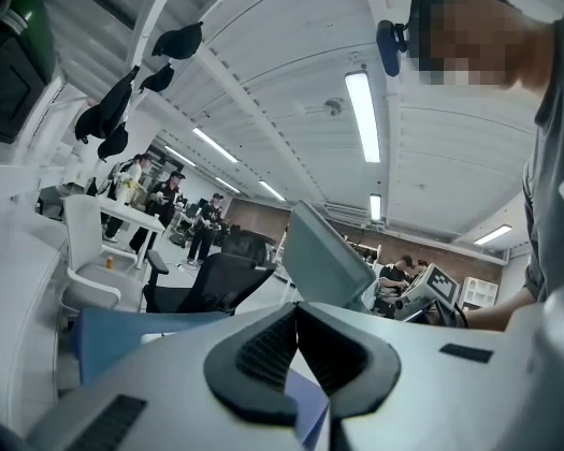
> distance camera pixel <370, 208>
Give it in feet.
Around 12.9 ft.
> distance camera pixel <327, 188>
Give it in feet.
Around 13.0 ft.
> distance camera pixel <183, 169>
Give it in feet.
Around 15.0 ft.
> distance camera pixel <295, 142>
Give it in feet.
Around 9.0 ft.
> distance camera pixel <259, 211>
Give it in feet.
Around 16.3 ft.
> distance camera pixel <395, 174>
Give it in feet.
Around 6.8 ft.
> Please tell me the depth of pixel <416, 157> as seen from the camera. Give it in feet.
Around 5.8 ft.
